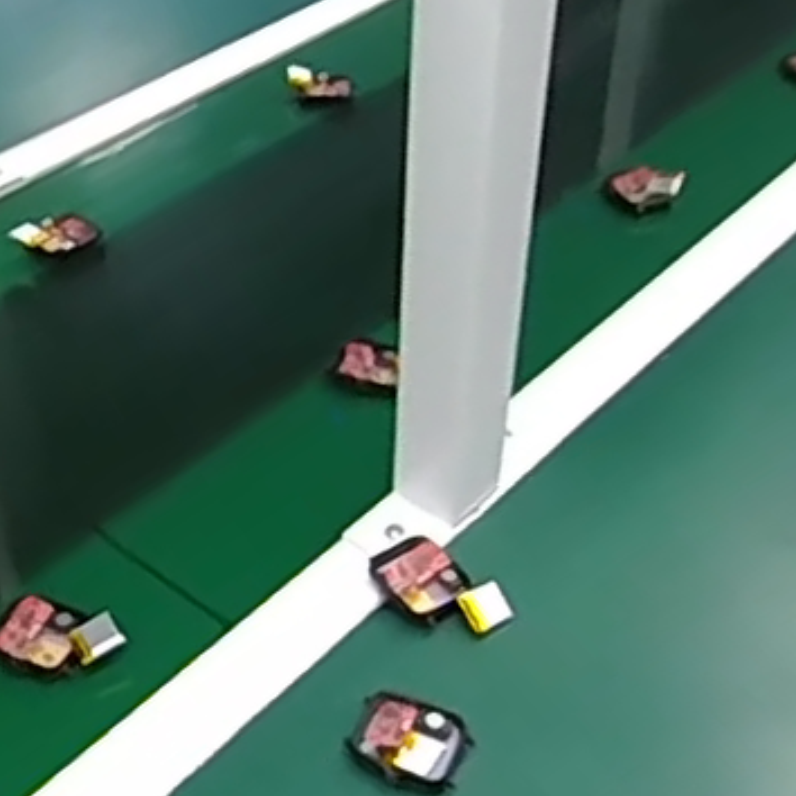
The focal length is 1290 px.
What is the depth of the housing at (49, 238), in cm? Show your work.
Edges: (18, 244), (99, 228)
True size: about 5.6 cm
Size in the image = sqrt((99 - 18)^2 + (244 - 228)^2) = 83 px
Depth = focal length * true size / size in the image = 1290 * 5.6 / 83 = 87.0 cm
